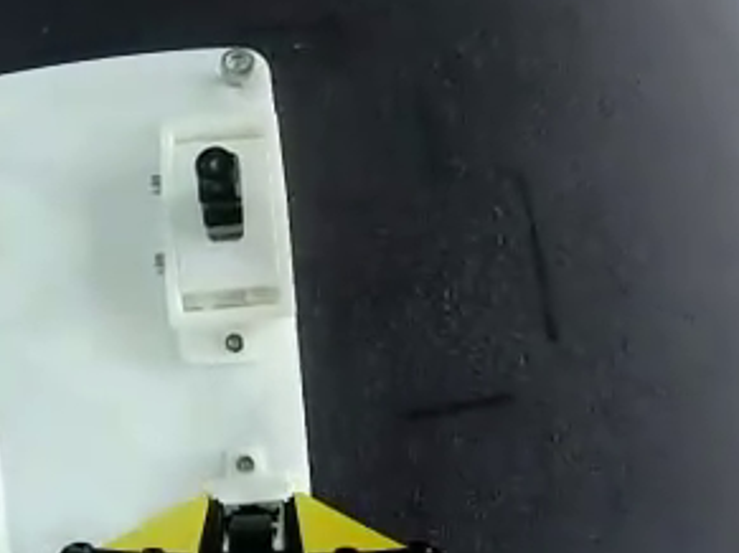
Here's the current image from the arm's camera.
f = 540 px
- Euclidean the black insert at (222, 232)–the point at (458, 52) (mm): 115
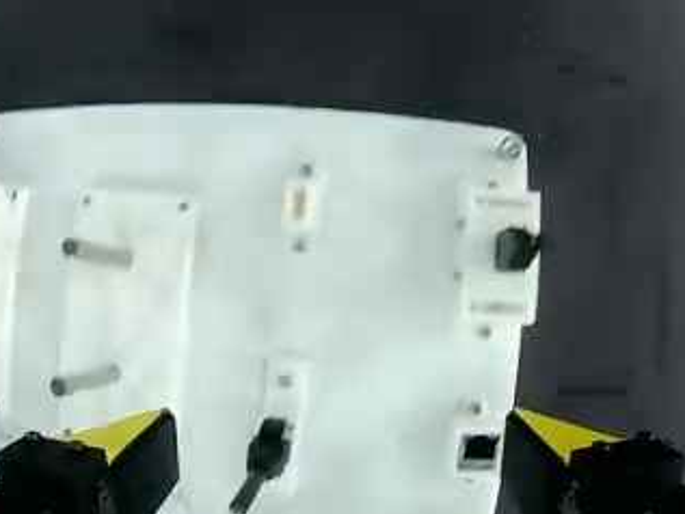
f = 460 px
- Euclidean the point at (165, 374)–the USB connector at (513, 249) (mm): 143
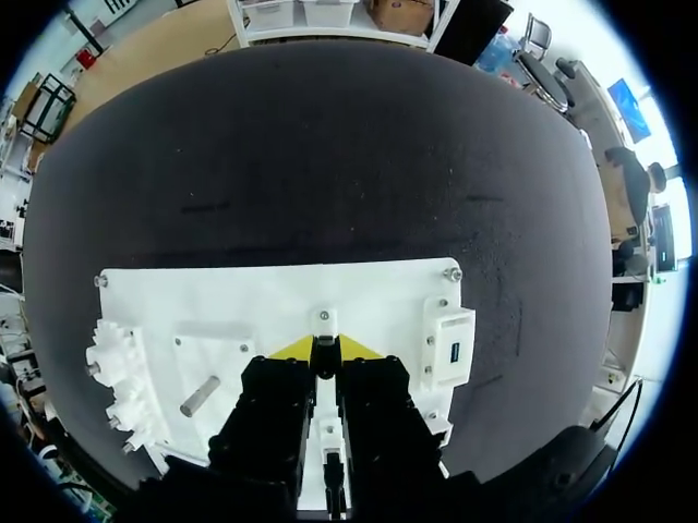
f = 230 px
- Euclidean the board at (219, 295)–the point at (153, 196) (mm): 103
